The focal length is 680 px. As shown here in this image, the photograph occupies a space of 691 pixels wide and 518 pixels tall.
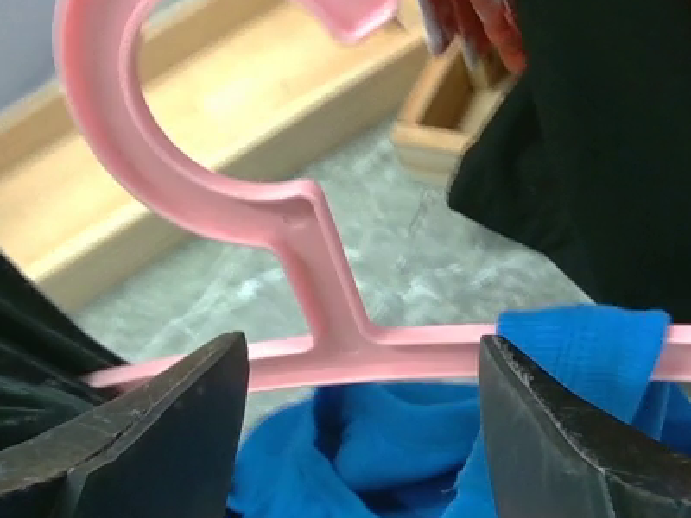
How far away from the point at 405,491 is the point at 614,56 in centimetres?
23.6

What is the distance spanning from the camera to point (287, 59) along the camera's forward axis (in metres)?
0.651

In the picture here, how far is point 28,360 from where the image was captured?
0.208 meters

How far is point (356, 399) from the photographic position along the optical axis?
1.242 feet

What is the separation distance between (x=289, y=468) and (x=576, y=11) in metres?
0.288

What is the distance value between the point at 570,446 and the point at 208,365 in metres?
0.066

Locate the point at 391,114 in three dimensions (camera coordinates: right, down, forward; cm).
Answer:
(3.9, -12.1, 57.1)

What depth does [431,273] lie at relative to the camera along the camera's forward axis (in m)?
0.477

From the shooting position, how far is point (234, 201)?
0.527 feet

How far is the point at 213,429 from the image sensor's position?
4.79 inches

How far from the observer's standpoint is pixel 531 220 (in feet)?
1.445

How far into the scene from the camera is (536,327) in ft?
0.553

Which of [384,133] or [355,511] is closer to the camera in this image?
[355,511]

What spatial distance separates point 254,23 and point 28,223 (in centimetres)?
29.6

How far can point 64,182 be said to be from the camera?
669 millimetres

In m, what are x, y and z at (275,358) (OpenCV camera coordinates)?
(-0.020, 0.028, 0.193)

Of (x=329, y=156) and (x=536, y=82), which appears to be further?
(x=329, y=156)

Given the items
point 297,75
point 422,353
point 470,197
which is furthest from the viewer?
point 297,75

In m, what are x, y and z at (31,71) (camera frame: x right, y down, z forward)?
(-0.374, -0.224, 0.830)

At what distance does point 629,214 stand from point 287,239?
0.596ft

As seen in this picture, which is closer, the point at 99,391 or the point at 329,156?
the point at 99,391

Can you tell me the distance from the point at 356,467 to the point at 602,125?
0.215m

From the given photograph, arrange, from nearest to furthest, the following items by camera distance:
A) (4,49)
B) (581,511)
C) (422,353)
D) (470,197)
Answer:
(581,511) < (422,353) < (470,197) < (4,49)
